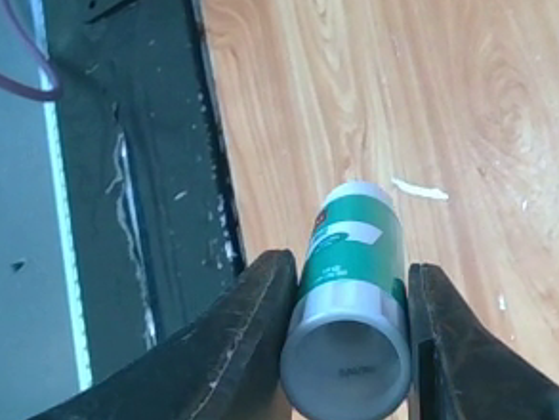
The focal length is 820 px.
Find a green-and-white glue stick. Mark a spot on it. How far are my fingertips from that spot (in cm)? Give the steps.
Where the fingertips would meet: pixel (352, 278), depth ≈ 14.9 cm
Green-and-white glue stick: pixel (344, 356), depth ≈ 11.8 cm
Forward = object depth - fingertip depth = 11.8 - 14.9 = -3.1 cm
Right of the fingertips ≈ 0.0 cm
Down from the fingertips ≈ 0.8 cm
Total distance = √(forward² + right² + down²) = √((-3.1)² + 0.0² + 0.8²) = 3.2 cm
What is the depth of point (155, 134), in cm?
50.0
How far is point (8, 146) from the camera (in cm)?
56.5
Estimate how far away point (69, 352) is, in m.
0.505
